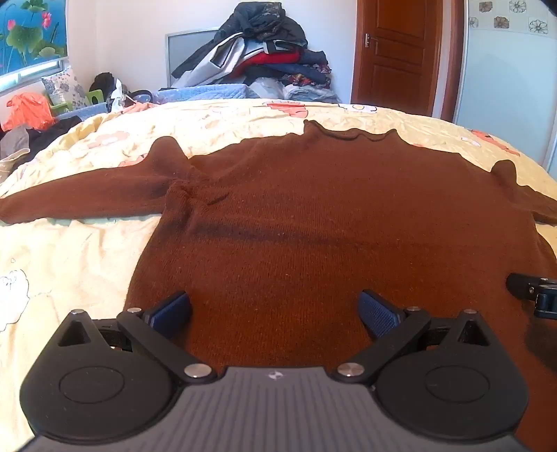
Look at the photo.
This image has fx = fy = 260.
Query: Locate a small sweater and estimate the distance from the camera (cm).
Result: [313, 216], 20.5 cm
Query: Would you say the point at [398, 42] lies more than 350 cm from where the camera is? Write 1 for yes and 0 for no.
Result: 0
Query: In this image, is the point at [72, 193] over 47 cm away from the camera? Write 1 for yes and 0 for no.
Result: 0
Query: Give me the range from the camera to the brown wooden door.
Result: 189.3 cm
